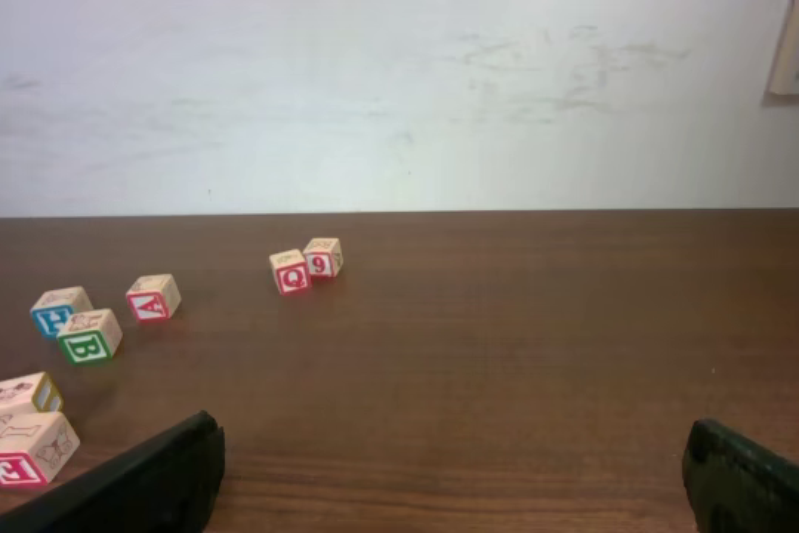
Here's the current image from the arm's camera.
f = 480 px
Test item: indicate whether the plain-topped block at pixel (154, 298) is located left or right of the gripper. left
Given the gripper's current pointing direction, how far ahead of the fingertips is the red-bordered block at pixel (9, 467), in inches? 5.0 in
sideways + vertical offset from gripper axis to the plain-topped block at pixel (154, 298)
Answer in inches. 10.4 in left, 5.1 in down
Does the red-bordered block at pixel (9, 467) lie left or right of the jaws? left
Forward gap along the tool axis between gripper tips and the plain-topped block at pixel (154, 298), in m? 0.297 m
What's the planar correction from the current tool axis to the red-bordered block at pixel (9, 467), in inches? 10.0 in left, 5.8 in down
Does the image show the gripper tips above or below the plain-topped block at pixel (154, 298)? below
